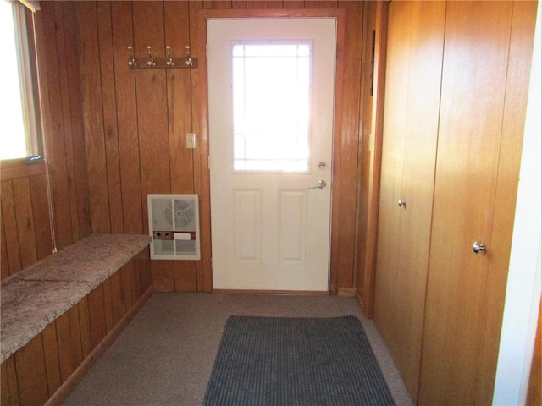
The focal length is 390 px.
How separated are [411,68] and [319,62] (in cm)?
98

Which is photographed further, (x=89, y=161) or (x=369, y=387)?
(x=89, y=161)

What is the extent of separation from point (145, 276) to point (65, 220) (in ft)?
2.33

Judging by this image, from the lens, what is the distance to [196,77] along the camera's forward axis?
2836 millimetres

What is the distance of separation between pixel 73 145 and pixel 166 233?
912 mm

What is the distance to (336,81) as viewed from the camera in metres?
2.81

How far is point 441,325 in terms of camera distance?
154cm

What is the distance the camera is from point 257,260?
306cm

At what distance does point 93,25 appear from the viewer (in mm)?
2795

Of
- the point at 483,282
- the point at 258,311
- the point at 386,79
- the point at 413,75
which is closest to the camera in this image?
the point at 483,282

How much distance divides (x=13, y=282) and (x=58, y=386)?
1.92 feet

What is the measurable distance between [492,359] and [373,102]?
1.80m

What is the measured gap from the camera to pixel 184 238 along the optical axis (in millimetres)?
3010

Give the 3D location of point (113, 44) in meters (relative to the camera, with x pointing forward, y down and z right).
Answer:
(2.82, -1.16, -1.15)

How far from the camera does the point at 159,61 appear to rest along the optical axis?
281cm

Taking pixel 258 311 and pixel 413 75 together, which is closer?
pixel 413 75

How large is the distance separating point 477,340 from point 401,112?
4.07 feet

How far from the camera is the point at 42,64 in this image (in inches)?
93.0

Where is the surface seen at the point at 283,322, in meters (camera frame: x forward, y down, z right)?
(2.64, 0.82, 0.08)

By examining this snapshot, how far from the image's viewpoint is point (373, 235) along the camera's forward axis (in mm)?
2566

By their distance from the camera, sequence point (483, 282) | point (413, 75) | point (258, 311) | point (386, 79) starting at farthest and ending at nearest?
1. point (258, 311)
2. point (386, 79)
3. point (413, 75)
4. point (483, 282)

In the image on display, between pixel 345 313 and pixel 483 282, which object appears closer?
pixel 483 282

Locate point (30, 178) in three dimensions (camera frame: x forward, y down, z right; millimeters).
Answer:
(2213, -143, -1378)
